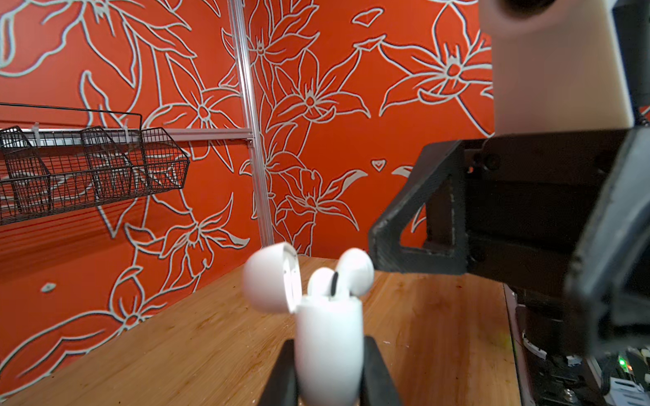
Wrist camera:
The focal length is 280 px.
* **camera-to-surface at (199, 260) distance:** 80.4 centimetres.
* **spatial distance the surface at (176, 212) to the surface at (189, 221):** 4.5 centimetres.
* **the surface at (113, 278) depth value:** 61.8 centimetres.
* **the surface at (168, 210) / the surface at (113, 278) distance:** 18.4 centimetres.
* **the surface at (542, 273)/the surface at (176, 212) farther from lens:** The surface at (176, 212).
